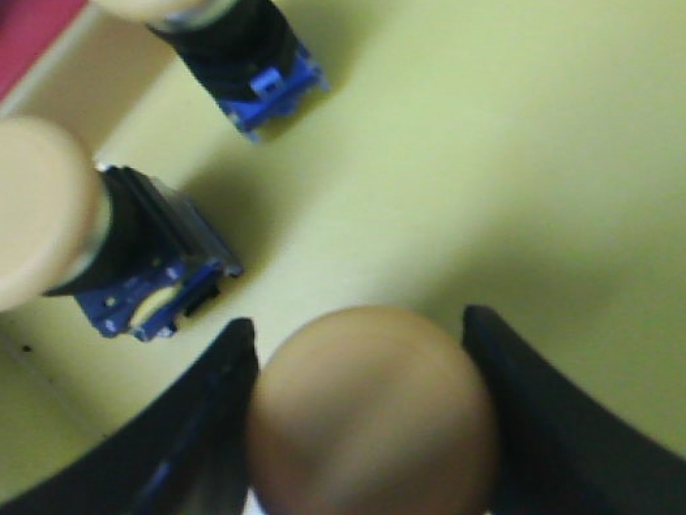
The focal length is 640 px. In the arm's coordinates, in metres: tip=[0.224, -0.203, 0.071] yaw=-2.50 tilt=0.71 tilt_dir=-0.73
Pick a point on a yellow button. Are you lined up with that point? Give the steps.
Yellow button: at (377, 403)
Going straight down, the gripper lands at: (370, 363)
Error right in the picture ≈ 0.005 m
Error up in the picture ≈ -0.008 m
Picture right, in the arm's axes = (cos(yaw), sin(yaw)) = (cos(-2.50), sin(-2.50)) = (-0.801, -0.598)
Picture up, in the arm's axes = (-sin(yaw), cos(yaw)) = (0.598, -0.801)
Move = error right * picture right + error up * picture up = 0.005 * (-0.801, -0.598) + (-0.008) * (0.598, -0.801) = (-0.009, 0.003) m
New position = tip + move = (0.224, -0.203) + (-0.009, 0.003) = (0.215, -0.200) m
Distance to move = sqrt((-0.009)^2 + 0.003^2) = 0.009 m
Lined up (within 0.02 m)? 0.009 < 0.02, so yes
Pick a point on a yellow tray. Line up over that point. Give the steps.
Yellow tray: at (540, 110)
Going straight down, the gripper lands at: (370, 363)
Error right in the picture ≈ 0.042 m
Error up in the picture ≈ 0.072 m
Picture right, in the arm's axes = (cos(yaw), sin(yaw)) = (cos(-2.50), sin(-2.50)) = (-0.801, -0.598)
Picture up, in the arm's axes = (-sin(yaw), cos(yaw)) = (0.598, -0.801)
Move = error right * picture right + error up * picture up = 0.042 * (-0.801, -0.598) + 0.072 * (0.598, -0.801) = (0.009, -0.083) m
New position = tip + move = (0.224, -0.203) + (0.009, -0.083) = (0.233, -0.286) m
Distance to move = sqrt(0.009^2 + (-0.083)^2) = 0.083 m
Already lined up (within 0.02 m)? 0.083 >= 0.02, so no
